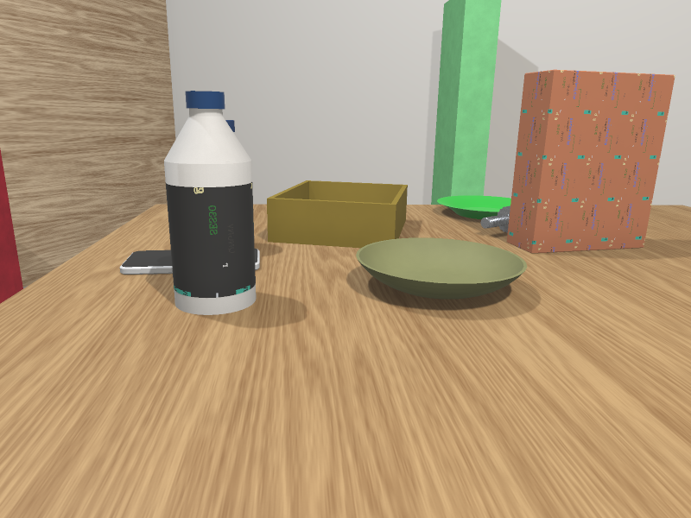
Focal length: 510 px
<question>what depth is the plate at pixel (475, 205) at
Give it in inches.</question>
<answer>36.5</answer>
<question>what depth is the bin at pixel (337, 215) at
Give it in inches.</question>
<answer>24.9</answer>
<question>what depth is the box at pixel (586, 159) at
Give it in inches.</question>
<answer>24.0</answer>
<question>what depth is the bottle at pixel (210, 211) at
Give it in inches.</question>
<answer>15.6</answer>
